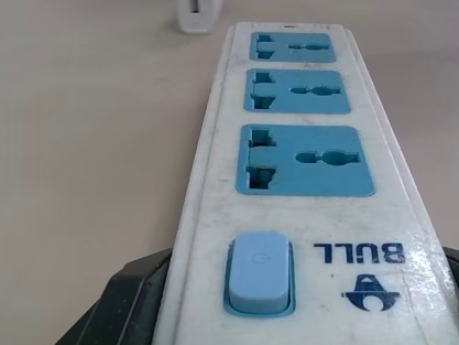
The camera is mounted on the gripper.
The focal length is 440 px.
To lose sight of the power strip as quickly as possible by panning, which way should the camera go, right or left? left
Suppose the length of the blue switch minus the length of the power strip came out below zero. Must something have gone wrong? no
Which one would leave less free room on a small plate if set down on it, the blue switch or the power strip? the power strip
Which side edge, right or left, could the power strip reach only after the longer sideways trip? left
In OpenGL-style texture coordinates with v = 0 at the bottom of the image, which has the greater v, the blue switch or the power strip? the blue switch
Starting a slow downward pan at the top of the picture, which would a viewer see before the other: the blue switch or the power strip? the blue switch
